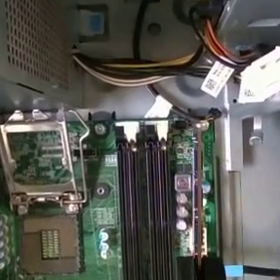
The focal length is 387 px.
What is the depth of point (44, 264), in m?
0.271
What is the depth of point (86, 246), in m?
0.273
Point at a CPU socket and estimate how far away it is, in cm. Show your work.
Position in the image: (52, 247)
Edge pixels: (21, 244), (78, 244)
Apparent size = 78 - 21 = 57 px
Physical size ~ 4.0 cm
Depth = focal length * physical size / apparent size = 387 * 4.0 / 57 = 27.2 cm
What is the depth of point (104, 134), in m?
0.269
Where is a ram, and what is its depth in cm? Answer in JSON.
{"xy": [194, 198], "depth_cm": 26.0}
